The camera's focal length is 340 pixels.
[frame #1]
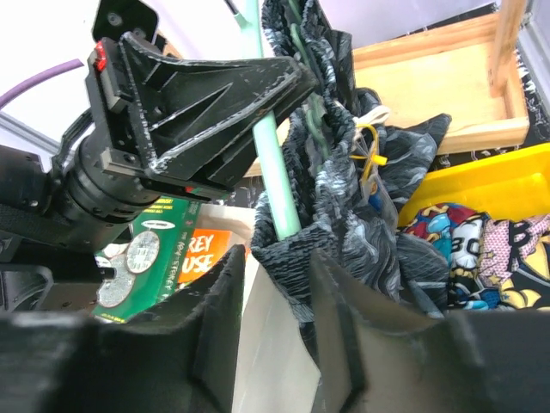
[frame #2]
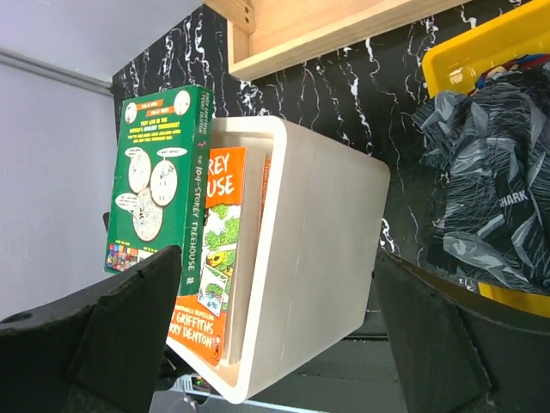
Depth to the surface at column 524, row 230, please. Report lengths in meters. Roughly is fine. 0.29
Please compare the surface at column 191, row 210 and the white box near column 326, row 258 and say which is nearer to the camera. surface at column 191, row 210
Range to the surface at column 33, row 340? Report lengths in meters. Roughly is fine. 0.06
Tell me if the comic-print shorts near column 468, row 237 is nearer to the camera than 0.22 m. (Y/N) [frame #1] N.
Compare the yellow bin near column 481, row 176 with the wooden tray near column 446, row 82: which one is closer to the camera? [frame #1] yellow bin
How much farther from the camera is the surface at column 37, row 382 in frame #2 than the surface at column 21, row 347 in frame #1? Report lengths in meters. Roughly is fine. 0.03
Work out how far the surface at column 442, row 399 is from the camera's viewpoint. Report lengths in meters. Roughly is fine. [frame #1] 0.04
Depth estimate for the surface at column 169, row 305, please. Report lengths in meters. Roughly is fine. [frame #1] 0.08
